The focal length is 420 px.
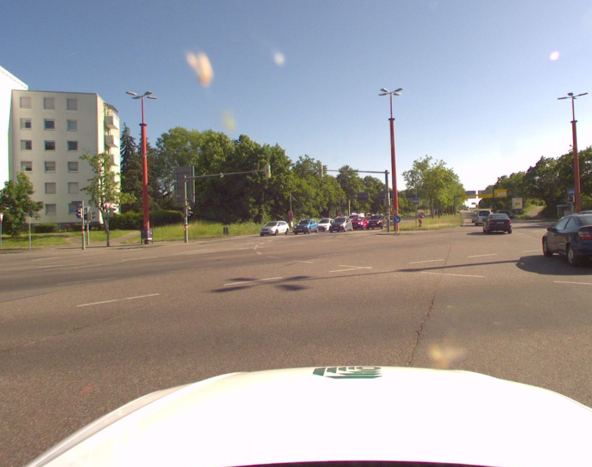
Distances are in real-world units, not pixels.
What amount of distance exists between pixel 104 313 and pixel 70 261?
1437cm

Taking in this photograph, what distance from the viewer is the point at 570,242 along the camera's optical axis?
10.6m

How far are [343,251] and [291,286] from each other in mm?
8497

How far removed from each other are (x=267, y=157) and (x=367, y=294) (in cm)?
5161

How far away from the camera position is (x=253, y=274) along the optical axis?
11.1 metres

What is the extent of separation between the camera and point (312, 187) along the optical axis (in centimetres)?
7244

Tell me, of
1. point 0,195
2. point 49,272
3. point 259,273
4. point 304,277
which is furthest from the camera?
point 0,195

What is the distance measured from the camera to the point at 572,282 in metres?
7.94

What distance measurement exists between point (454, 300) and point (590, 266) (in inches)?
226

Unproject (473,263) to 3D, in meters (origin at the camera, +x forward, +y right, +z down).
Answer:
(11.52, 5.16, 0.86)

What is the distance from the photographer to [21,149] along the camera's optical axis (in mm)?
57320

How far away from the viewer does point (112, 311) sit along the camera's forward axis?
727 cm

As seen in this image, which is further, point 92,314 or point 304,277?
point 304,277

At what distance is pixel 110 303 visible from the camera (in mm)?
8024

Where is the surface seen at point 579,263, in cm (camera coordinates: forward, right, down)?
(997, 731, 77)

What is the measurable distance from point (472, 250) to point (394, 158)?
22295 millimetres

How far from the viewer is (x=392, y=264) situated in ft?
39.7

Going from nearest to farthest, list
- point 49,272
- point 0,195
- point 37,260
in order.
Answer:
point 49,272, point 37,260, point 0,195

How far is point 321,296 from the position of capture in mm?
7793

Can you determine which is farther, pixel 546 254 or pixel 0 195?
pixel 0 195

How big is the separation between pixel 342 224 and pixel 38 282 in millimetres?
31408

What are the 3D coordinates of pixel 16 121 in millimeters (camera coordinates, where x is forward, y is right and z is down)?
(57049, -35357, -14384)

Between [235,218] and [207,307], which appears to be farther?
[235,218]
